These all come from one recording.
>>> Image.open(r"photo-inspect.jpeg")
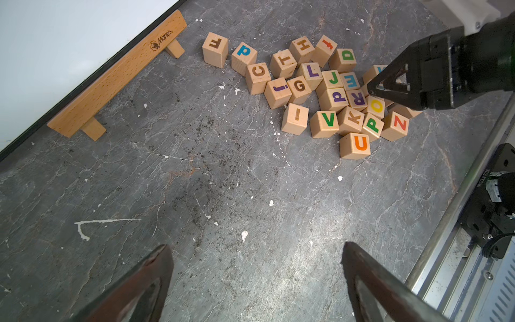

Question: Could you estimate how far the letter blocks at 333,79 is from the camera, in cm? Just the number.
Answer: 28.5

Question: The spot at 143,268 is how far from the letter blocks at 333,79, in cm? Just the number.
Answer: 31.1

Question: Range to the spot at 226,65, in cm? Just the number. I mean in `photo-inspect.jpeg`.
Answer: 29.5

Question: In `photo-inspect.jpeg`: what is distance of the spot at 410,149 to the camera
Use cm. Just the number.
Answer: 31.0

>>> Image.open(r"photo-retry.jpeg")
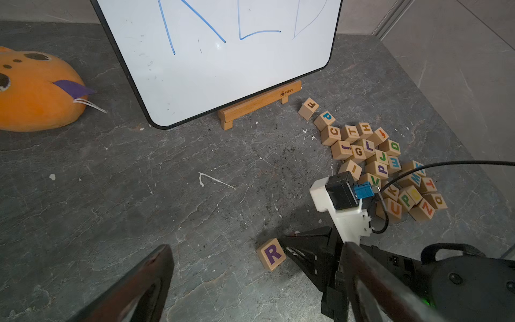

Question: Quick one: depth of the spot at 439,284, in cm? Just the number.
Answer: 13.1

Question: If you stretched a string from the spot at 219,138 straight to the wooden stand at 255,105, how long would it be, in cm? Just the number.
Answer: 9.2

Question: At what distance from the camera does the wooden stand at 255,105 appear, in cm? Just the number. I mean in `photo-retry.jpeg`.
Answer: 33.8

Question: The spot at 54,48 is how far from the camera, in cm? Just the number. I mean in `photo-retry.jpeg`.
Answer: 34.6

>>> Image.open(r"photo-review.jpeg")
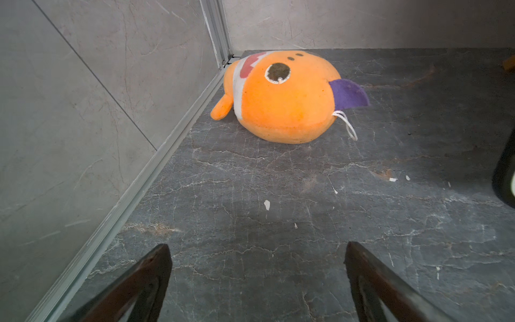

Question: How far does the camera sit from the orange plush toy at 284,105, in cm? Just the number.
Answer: 16.2

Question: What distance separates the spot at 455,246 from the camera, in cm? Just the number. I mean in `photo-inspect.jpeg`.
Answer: 27.3

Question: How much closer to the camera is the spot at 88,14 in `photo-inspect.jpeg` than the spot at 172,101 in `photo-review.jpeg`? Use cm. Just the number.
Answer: 15.3

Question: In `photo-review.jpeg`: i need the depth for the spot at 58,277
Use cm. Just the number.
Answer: 21.0

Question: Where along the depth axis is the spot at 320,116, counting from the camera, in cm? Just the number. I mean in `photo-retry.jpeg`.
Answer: 40.5

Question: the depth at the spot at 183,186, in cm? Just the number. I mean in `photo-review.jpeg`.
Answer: 21.9

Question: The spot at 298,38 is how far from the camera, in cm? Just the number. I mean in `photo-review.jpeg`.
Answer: 39.1

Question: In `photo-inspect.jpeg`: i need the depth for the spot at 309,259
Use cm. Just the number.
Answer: 23.7

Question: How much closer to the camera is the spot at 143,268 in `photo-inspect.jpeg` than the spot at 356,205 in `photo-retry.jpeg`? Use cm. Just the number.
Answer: 11.8

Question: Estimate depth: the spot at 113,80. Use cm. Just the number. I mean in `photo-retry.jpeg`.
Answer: 34.8

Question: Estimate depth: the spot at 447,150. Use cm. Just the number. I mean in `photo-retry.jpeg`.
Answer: 51.5

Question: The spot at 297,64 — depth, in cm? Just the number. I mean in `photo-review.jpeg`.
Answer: 16.6

